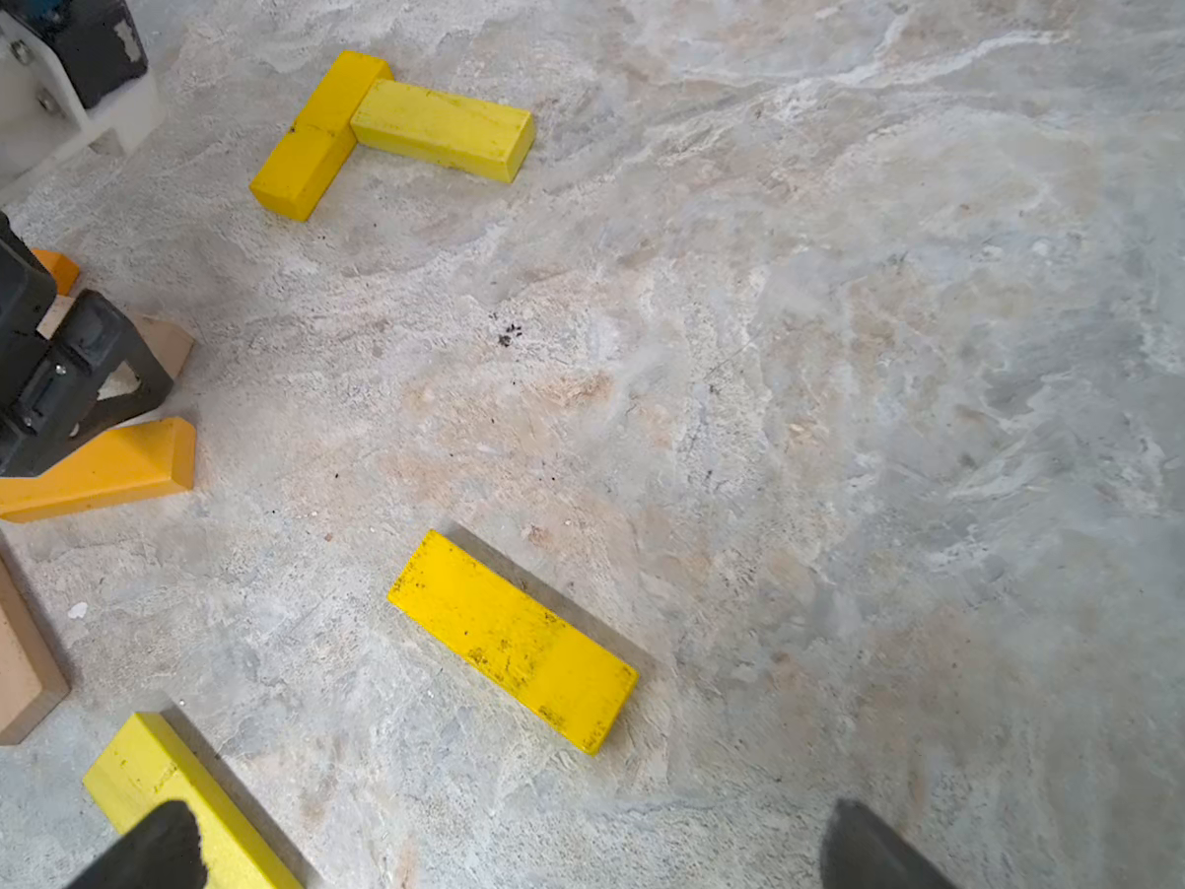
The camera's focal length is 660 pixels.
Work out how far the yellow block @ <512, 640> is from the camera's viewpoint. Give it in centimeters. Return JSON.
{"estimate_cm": 23.5}

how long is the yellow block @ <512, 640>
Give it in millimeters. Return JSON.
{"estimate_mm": 90}

